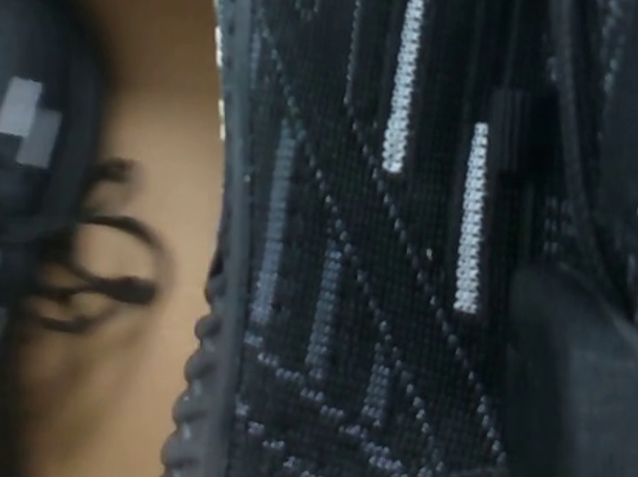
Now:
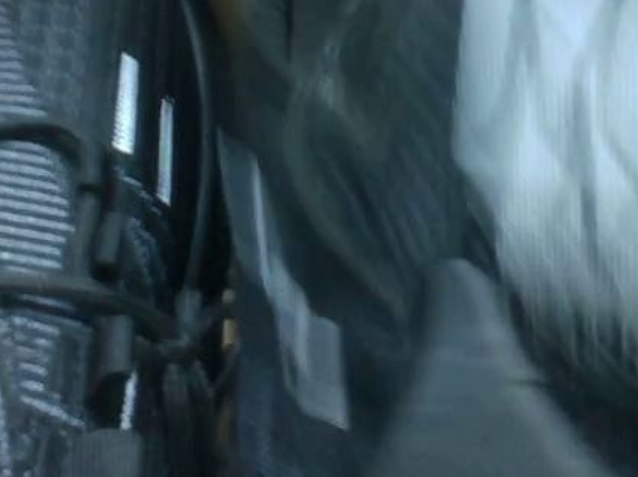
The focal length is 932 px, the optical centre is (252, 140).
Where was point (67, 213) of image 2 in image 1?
out of view
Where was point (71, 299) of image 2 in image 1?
out of view
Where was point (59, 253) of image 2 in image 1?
out of view
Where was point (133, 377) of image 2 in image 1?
out of view
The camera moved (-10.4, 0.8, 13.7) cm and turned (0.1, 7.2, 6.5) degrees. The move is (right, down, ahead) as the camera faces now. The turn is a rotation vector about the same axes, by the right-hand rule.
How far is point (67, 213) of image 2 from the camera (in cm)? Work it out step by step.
In image 1: out of view, so can't triangulate
Depth by eye: about 17.6 cm
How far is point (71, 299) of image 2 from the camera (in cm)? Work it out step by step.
In image 1: out of view, so can't triangulate
Depth by eye: about 16.6 cm
